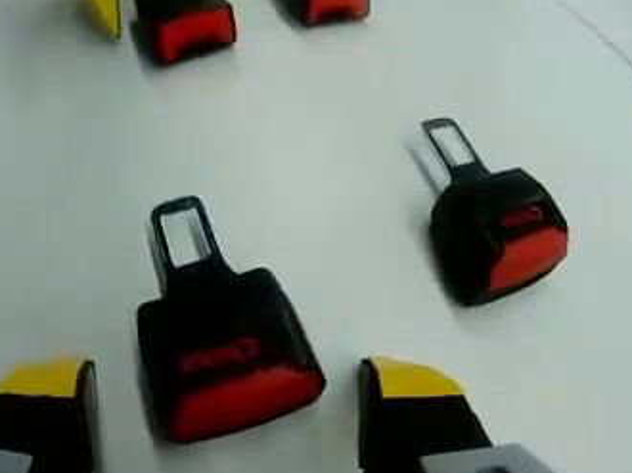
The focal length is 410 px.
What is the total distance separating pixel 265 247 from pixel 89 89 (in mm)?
148

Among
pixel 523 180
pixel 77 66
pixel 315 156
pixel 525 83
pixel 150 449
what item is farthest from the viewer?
pixel 525 83

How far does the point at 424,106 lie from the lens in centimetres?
21.4

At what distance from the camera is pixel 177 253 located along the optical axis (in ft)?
0.474

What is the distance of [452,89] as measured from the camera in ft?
0.742

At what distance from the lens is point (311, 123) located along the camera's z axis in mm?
197

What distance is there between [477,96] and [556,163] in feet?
0.208

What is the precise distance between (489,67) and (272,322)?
0.231 metres

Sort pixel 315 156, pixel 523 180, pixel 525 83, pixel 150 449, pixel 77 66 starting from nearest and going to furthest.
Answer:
1. pixel 150 449
2. pixel 523 180
3. pixel 315 156
4. pixel 77 66
5. pixel 525 83

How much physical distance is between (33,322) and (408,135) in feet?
0.629

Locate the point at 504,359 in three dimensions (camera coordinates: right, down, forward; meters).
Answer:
(0.077, 0.049, 0.144)

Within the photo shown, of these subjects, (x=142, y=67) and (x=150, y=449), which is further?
(x=142, y=67)

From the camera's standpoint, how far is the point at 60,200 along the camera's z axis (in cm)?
15.7

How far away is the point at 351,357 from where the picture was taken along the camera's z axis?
13.9cm

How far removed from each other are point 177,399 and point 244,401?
0.060ft

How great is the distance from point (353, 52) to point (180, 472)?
0.237m

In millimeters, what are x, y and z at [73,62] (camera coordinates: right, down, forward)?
(-154, -114, 212)

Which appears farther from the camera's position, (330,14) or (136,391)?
(330,14)

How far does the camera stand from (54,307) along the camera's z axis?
131mm

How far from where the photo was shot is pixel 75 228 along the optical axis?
0.150m

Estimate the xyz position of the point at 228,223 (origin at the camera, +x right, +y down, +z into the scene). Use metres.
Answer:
(-0.035, -0.005, 0.161)

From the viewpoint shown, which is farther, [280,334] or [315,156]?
[315,156]

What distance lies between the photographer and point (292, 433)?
0.123 m
